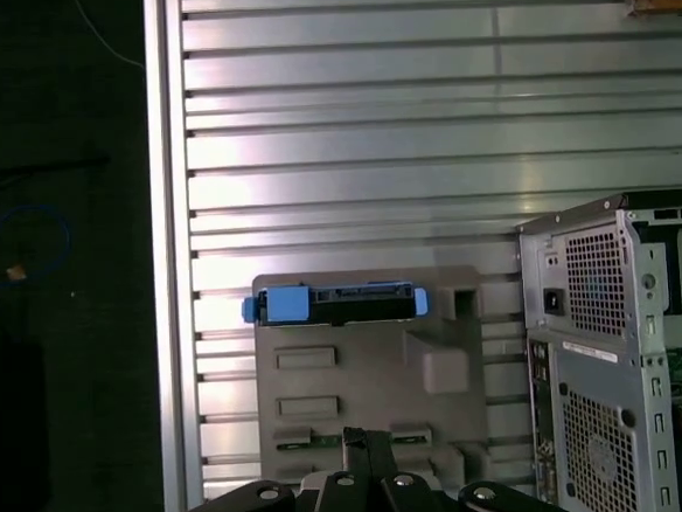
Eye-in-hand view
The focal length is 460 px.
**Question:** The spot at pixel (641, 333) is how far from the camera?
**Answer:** About 27.9 cm.

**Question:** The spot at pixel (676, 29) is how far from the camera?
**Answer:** About 47.4 cm.

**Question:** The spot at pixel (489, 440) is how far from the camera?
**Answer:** About 44.3 cm.

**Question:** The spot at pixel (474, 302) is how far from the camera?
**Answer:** About 41.3 cm.

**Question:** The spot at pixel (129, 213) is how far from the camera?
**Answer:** About 125.0 cm.

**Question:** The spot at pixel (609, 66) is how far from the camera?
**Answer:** About 47.0 cm.

